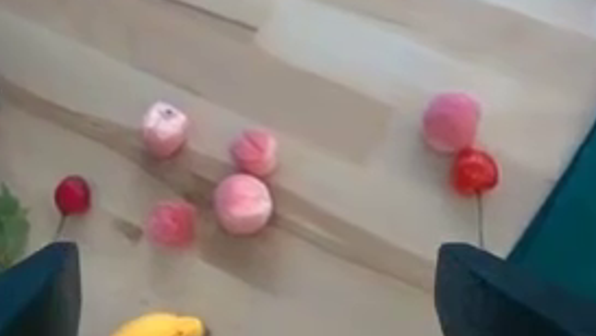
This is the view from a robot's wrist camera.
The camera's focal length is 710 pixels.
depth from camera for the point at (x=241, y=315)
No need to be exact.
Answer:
39 cm
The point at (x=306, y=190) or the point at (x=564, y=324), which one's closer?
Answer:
the point at (x=564, y=324)
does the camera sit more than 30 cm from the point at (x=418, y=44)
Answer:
yes
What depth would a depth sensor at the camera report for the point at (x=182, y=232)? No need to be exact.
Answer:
39 cm
